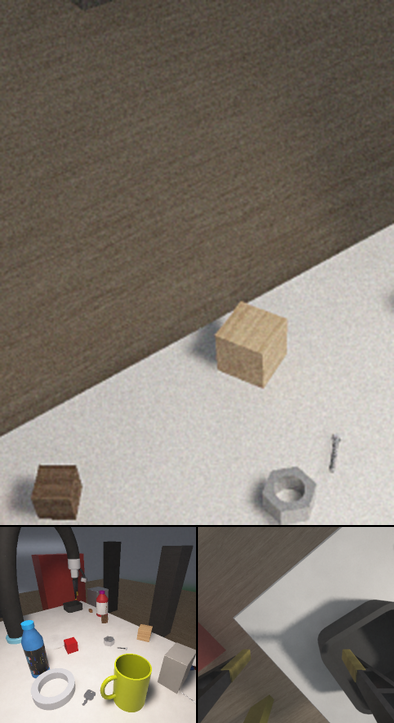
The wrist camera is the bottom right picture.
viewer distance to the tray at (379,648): 15cm
